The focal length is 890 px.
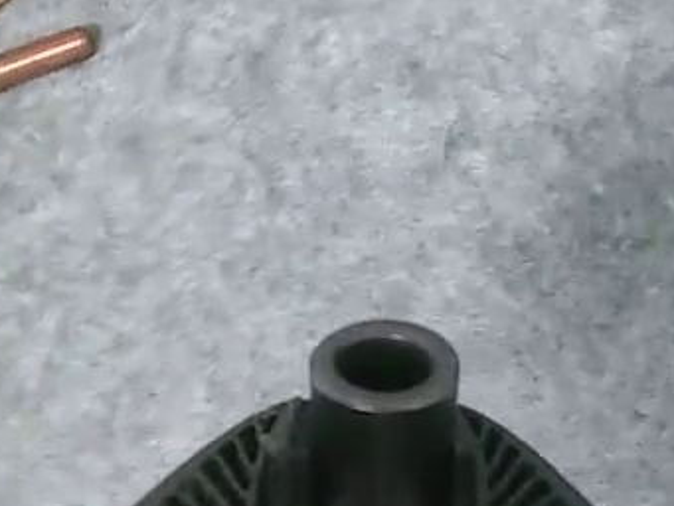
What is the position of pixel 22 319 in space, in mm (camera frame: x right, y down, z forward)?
(-87, 19, 260)

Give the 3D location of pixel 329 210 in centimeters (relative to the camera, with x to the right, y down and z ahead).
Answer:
(-0.2, -1.1, 24.1)

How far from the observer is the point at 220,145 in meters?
0.26

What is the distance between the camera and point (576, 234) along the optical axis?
8.67 inches

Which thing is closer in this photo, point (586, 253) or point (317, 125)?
point (586, 253)

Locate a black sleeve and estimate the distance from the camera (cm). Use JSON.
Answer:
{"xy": [382, 491], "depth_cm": 11.7}

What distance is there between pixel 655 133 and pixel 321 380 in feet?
0.46

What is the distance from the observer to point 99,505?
241mm

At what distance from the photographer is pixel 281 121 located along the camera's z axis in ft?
0.82

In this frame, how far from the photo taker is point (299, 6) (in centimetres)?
25.8

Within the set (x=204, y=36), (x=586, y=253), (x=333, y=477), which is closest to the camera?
(x=333, y=477)

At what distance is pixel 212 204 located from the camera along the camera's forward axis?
25.1cm

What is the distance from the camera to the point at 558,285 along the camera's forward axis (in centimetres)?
21.8

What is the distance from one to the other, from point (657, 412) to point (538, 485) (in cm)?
10.9

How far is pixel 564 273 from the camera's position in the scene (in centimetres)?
21.9

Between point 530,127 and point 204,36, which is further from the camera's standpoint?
point 204,36

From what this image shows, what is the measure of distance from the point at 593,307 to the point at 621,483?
43 mm

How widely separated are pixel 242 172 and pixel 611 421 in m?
0.12
